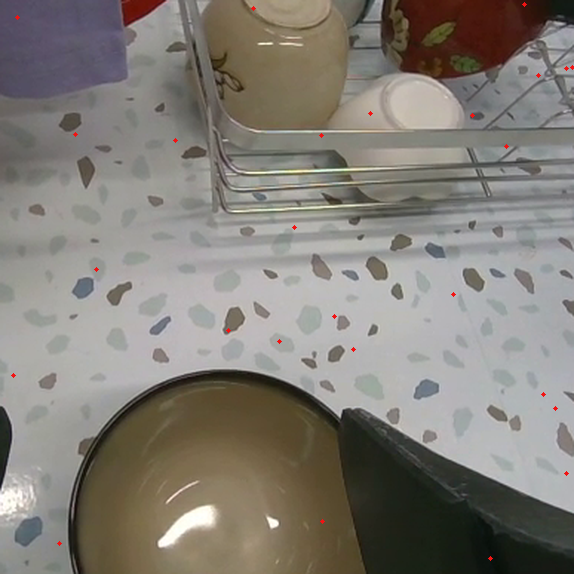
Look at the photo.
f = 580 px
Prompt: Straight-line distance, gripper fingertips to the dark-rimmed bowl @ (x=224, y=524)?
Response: 14.3 centimetres

